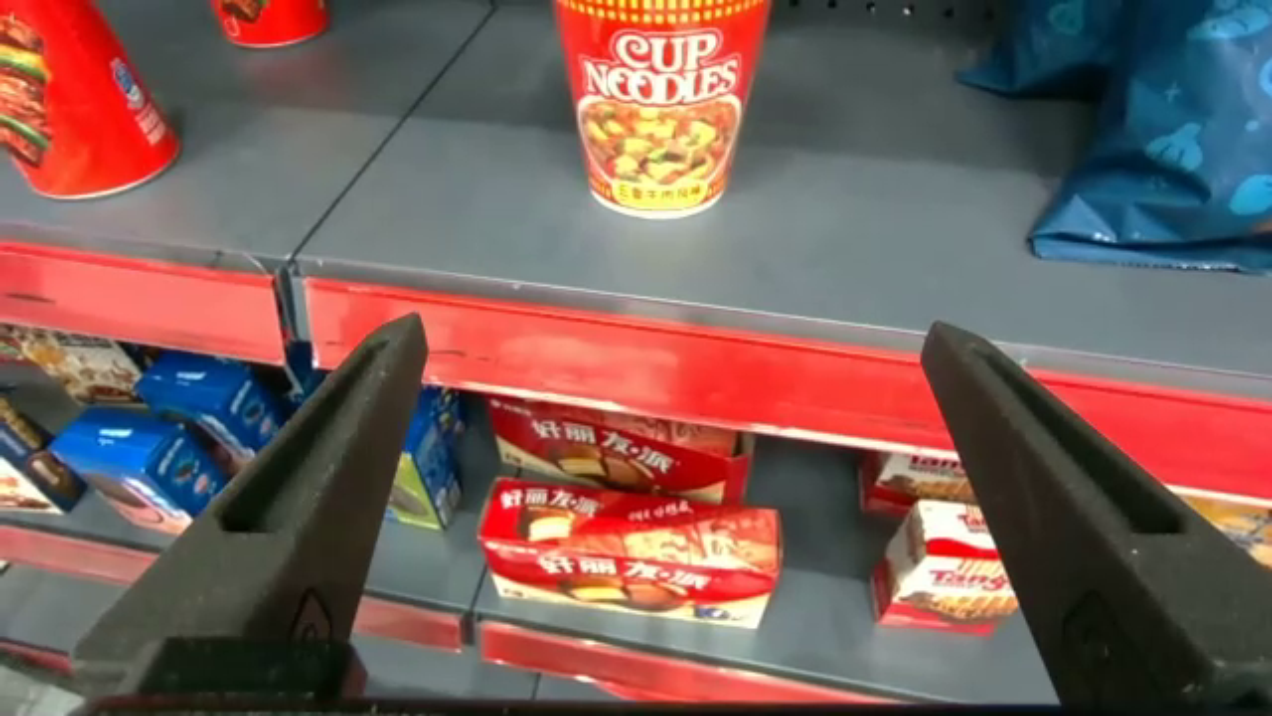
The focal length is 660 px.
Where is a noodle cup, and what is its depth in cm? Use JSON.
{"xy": [660, 52], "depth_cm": 24.4}
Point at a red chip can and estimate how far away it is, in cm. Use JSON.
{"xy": [90, 142], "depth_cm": 29.2}
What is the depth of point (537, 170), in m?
0.33
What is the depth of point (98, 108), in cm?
28.8
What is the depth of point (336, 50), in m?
0.41
